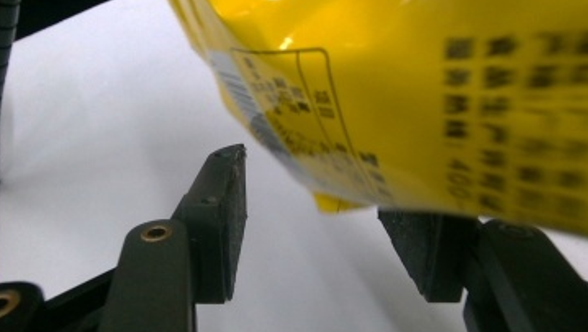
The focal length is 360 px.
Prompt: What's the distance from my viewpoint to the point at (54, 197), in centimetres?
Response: 21.4

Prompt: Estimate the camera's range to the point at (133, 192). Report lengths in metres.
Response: 0.206

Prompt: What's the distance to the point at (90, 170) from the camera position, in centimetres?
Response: 22.3

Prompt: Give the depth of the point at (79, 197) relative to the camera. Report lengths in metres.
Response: 0.211

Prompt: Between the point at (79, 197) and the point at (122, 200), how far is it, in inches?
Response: 1.2

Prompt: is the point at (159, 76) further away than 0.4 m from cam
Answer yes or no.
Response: No

